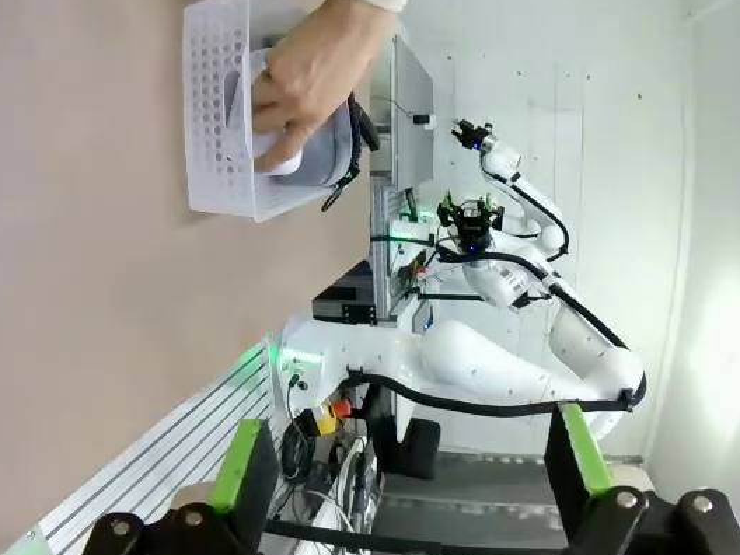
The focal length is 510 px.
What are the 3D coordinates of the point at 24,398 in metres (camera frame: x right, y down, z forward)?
(-0.223, 0.079, 0.269)

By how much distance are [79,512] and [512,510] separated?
3.649 meters

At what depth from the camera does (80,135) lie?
307 mm

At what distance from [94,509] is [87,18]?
20.00 inches

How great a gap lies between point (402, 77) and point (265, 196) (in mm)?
1595

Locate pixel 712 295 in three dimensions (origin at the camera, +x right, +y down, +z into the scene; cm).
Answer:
(214.7, 11.7, 268.5)

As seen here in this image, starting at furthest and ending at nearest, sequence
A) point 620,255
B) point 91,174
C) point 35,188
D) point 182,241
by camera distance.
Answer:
point 620,255 → point 182,241 → point 91,174 → point 35,188

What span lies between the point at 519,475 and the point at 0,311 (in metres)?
4.106

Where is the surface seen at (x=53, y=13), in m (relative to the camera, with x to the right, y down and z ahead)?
(-0.210, -0.174, 0.258)

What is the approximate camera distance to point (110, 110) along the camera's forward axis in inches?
13.12

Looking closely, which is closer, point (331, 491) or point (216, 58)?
point (216, 58)

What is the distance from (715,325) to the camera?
263.4cm

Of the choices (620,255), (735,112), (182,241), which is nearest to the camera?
(182,241)

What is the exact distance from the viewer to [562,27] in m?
2.911

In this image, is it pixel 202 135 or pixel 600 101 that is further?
pixel 600 101

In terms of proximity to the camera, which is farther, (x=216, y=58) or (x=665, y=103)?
(x=665, y=103)

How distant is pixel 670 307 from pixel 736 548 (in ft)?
12.486

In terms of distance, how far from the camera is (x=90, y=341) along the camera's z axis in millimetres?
333

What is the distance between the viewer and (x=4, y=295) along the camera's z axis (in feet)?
0.833

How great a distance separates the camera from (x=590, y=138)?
3095 mm

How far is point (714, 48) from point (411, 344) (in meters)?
2.837

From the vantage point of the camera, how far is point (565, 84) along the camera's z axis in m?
3.035

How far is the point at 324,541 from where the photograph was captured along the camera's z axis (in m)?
0.632
